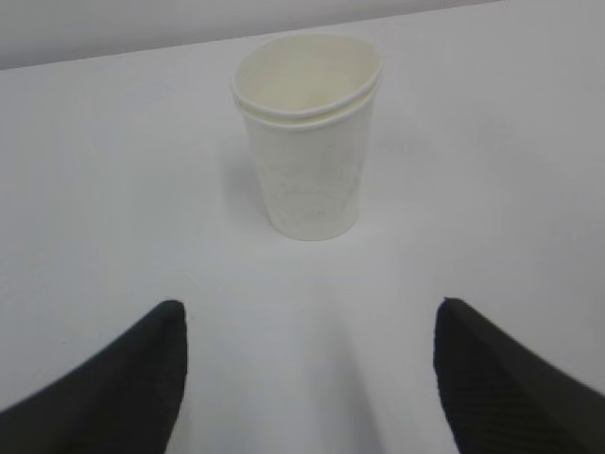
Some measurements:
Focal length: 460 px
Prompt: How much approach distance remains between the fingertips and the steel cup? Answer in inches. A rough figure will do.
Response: I can't tell, because I don't see any steel cup.

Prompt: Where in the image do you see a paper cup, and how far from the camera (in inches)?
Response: (x=307, y=137), 8 inches

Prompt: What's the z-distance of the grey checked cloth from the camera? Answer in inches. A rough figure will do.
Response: The camera can't see the grey checked cloth from here.

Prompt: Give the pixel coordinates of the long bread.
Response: This photo doesn't show any long bread.

